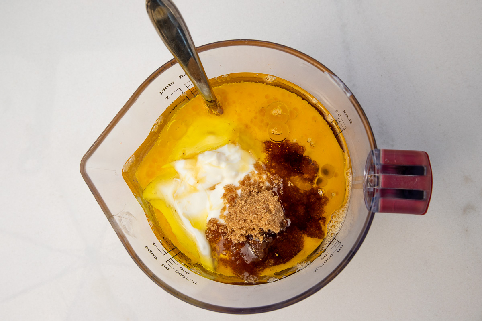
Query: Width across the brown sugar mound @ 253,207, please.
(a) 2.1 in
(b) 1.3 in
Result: b
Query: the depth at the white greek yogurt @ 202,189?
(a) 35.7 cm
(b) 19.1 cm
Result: b
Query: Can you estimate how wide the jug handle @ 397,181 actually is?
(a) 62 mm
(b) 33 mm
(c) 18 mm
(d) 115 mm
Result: b
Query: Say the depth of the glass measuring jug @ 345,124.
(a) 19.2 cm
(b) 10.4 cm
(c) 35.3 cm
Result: a
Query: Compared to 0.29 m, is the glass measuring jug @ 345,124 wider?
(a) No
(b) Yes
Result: a
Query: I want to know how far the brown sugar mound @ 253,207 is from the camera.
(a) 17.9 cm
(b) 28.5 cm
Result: a
